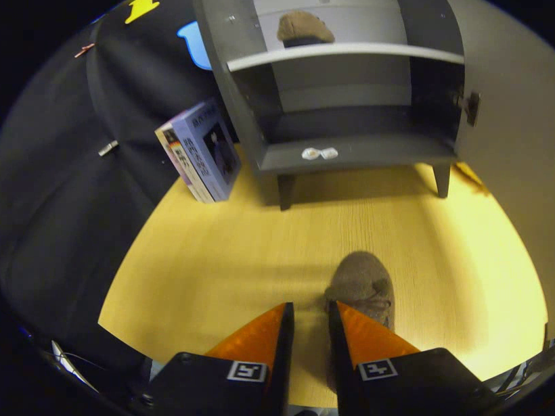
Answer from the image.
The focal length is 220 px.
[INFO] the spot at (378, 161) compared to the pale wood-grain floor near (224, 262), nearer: spot at (378, 161)
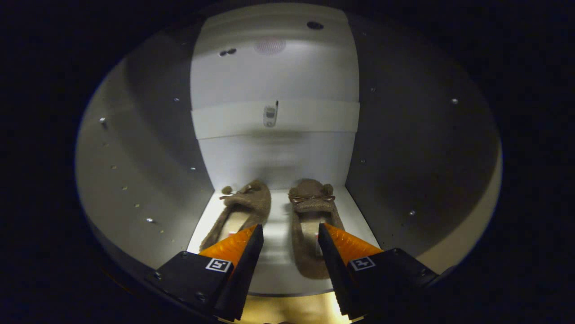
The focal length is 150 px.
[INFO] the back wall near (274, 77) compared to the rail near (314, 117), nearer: back wall
